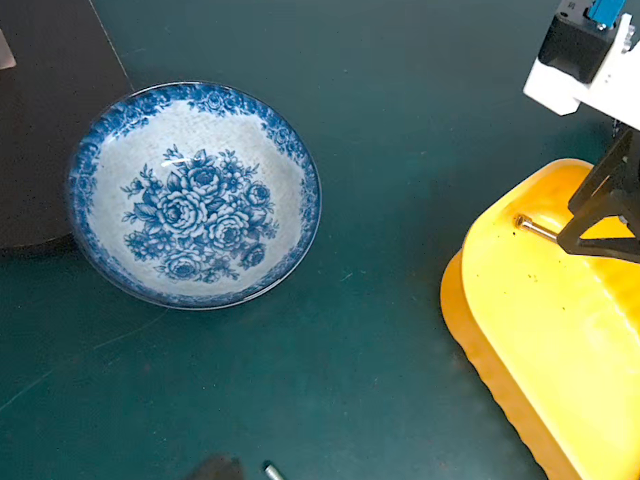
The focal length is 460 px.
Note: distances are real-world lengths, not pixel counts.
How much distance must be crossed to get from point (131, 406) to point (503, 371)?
200 mm

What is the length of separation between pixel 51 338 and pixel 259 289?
0.11 meters

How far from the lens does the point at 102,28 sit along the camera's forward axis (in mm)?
318

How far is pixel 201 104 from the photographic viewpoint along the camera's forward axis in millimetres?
278

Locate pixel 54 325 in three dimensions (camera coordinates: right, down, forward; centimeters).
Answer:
(-12.8, 4.0, 28.0)

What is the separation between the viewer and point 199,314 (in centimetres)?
29.0

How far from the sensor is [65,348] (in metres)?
0.28

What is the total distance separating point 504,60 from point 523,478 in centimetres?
33.0

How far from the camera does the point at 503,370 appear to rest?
25.6 centimetres

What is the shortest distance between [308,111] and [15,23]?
0.540ft

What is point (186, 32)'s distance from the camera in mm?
348

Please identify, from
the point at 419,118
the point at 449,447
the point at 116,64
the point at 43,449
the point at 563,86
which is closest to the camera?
the point at 563,86

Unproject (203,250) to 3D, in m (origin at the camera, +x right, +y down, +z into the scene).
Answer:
(-0.061, 0.005, 0.290)

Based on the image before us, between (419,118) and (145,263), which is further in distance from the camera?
(419,118)

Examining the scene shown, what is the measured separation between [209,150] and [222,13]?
11.9cm

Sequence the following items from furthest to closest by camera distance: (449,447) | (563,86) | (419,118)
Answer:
(419,118)
(449,447)
(563,86)

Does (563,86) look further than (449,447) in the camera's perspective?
No

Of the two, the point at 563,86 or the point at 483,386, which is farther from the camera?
the point at 483,386

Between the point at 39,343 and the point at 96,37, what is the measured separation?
0.17 metres

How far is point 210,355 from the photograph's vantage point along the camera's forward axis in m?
0.28

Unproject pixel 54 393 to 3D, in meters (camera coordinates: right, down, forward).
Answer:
(-0.123, 0.070, 0.270)

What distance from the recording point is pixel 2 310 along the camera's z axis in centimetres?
27.8

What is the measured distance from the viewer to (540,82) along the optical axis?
7.90 inches
